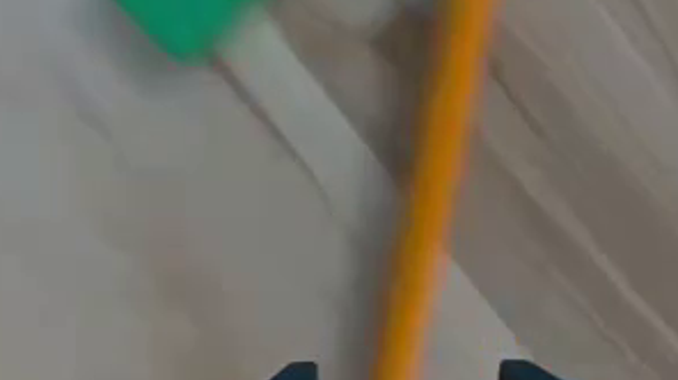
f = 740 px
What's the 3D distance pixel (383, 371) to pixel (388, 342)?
0.5 centimeters
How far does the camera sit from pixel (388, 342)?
12.7 centimeters
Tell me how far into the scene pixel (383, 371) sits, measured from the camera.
12.7 centimeters
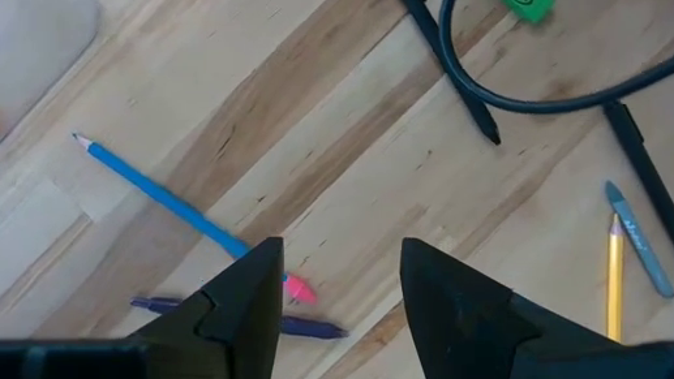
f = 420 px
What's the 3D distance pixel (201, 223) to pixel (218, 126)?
6.4 centimeters
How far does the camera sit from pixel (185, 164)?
27.2 centimeters
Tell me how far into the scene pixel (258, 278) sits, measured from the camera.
7.9 centimeters
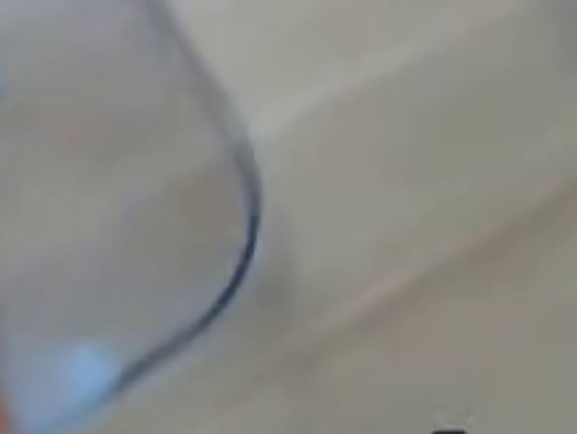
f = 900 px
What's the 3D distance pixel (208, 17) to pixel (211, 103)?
2.8 centimeters
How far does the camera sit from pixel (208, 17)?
31.4 centimeters
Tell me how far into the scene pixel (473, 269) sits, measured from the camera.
28.7 centimeters
